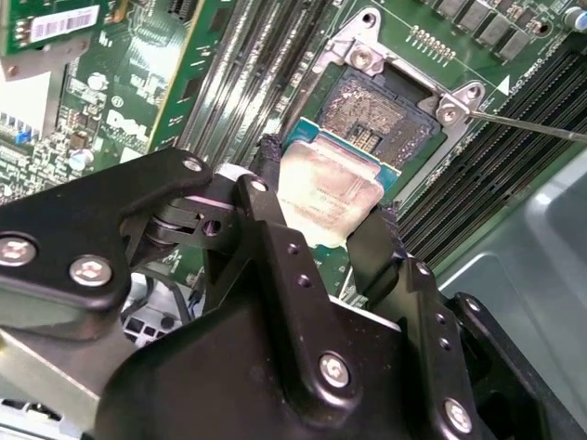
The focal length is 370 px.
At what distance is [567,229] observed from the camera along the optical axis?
6.55 inches

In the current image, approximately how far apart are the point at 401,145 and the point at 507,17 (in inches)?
2.48

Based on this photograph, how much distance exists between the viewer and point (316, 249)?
6.60 inches

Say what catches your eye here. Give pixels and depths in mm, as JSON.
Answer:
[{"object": "cpu", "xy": [324, 207], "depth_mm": 149}, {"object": "thin metal rod", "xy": [527, 124], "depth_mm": 130}]

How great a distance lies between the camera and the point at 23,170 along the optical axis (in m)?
0.202

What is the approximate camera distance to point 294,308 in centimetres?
6.9

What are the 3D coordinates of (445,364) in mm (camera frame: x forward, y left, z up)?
(78, -32, -31)

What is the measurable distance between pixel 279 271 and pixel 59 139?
0.171 m

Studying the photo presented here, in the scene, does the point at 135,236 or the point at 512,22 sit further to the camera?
the point at 512,22

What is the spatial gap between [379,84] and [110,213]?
0.126 meters

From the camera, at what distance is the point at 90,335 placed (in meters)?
0.060

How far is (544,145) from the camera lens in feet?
0.557

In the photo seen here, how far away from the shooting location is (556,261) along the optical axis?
16.2cm

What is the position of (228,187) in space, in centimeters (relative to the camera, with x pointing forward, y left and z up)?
(11.4, 2.0, 1.0)

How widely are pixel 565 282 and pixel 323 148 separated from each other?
0.118 m

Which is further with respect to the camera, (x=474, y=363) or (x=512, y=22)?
(x=512, y=22)

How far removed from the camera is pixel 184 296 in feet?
0.793

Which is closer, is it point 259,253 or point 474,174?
point 259,253
